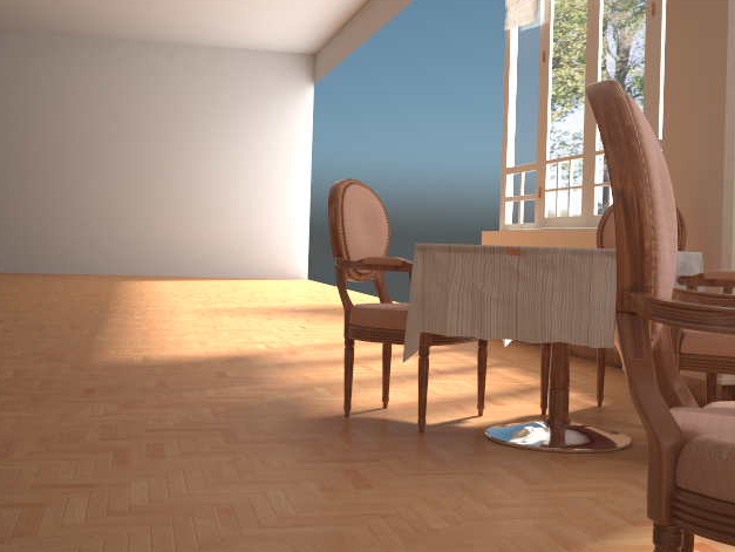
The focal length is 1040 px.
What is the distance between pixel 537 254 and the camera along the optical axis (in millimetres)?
3314

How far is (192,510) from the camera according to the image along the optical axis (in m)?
2.60

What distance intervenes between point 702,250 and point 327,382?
184cm

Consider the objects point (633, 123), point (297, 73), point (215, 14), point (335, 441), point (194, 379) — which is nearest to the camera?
point (633, 123)

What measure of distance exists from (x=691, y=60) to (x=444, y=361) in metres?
2.32

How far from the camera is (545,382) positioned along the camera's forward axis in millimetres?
4198

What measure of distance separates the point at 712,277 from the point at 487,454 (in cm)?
91

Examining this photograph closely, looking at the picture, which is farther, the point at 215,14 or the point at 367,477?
the point at 215,14

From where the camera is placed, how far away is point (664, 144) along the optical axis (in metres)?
4.76

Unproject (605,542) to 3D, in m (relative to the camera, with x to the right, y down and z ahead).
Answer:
(0.55, 0.61, 2.41)

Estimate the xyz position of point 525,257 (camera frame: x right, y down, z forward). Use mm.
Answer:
(511, -61, 3342)

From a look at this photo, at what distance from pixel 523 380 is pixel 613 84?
3938 mm

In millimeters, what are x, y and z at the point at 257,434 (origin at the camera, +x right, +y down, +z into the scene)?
(-380, 545, 3633)

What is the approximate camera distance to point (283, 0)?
14.3m

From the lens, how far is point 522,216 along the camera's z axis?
7.95 metres

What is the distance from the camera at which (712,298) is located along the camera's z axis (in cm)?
172

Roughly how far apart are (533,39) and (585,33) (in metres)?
0.95

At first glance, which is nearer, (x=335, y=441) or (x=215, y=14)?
(x=335, y=441)

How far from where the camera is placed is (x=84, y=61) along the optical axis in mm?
17494

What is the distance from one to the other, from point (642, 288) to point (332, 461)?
197 centimetres

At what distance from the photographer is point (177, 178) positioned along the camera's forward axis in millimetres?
17910

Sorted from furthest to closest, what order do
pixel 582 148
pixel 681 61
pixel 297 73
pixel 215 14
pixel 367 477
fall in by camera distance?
pixel 297 73, pixel 215 14, pixel 582 148, pixel 681 61, pixel 367 477

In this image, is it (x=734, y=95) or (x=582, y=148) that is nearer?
(x=734, y=95)
